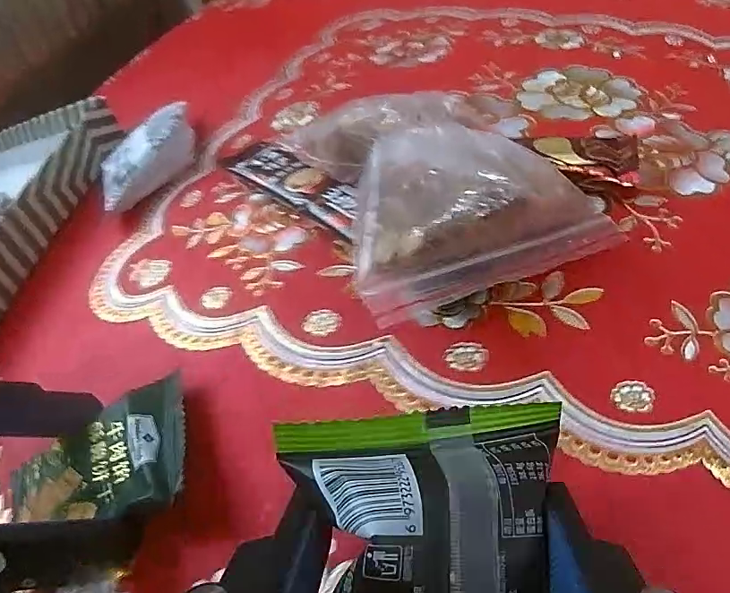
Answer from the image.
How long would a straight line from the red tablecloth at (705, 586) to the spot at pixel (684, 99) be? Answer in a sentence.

They're about 8.5 inches apart.

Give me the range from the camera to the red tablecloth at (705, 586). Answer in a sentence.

I'd estimate 4.0 inches.

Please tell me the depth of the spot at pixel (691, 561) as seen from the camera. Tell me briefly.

Around 4.2 inches.

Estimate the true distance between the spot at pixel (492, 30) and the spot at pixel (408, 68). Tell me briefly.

2.5 inches

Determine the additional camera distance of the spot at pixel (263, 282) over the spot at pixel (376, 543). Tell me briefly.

Close to 4.6 inches.

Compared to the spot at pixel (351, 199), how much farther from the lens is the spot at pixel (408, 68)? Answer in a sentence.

The gap is 3.1 inches.

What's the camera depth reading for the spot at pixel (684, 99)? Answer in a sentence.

It's roughly 8.6 inches from the lens.

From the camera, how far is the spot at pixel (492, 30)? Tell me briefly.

About 11.9 inches.

